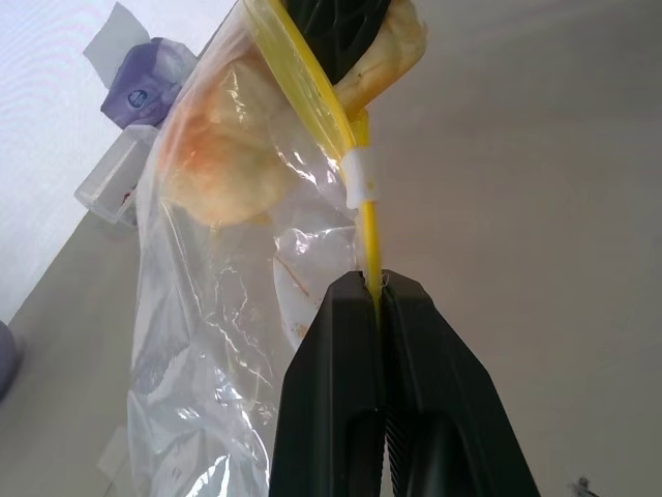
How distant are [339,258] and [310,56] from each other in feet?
0.20

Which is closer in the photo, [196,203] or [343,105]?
[343,105]

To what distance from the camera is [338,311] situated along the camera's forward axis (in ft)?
0.24

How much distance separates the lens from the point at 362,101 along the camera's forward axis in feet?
0.33

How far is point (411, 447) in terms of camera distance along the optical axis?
0.209 feet

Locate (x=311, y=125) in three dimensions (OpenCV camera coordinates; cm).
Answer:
(-0.4, -3.0, 9.9)

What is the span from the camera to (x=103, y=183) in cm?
49.9

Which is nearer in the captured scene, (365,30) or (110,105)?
(365,30)

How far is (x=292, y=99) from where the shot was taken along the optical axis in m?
0.10

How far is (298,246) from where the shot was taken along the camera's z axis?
134mm

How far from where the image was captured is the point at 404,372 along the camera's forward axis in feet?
0.21

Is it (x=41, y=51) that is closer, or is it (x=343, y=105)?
(x=343, y=105)

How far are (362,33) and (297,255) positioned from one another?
6.7 cm

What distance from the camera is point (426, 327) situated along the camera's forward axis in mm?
72

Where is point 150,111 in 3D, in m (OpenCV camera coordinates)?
(-0.258, -0.203, 0.591)

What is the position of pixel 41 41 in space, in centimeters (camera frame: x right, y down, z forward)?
(-47.7, -34.9, 67.8)

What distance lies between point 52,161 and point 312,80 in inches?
32.74

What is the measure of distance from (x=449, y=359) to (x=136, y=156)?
52.7 centimetres

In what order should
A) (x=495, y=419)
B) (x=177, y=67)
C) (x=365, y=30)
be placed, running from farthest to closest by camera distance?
(x=177, y=67) → (x=365, y=30) → (x=495, y=419)

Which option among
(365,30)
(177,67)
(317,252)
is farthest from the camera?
(177,67)

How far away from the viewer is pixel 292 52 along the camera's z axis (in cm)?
9.4

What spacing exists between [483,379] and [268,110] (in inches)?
3.72

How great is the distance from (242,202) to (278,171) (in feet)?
0.06
